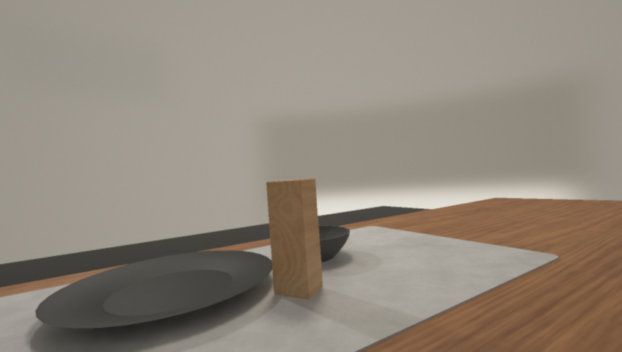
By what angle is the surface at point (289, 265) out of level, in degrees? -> Around 90°.
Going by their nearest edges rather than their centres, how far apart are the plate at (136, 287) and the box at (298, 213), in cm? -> Around 0.7 cm.
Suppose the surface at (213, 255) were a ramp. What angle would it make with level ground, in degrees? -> Around 15°.
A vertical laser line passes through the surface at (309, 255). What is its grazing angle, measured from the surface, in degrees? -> Around 0°.
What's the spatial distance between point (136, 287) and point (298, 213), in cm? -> Around 21.0 cm.
